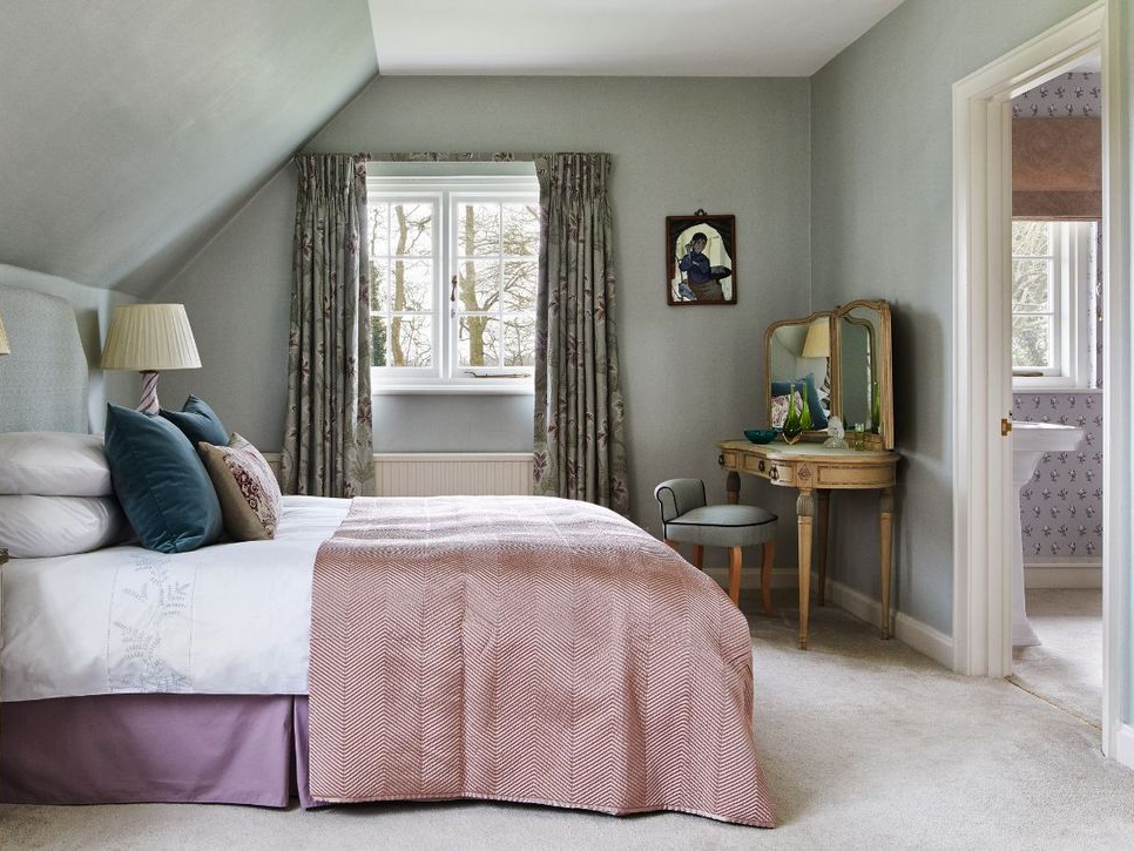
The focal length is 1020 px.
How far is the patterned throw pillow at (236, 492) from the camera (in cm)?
293.9
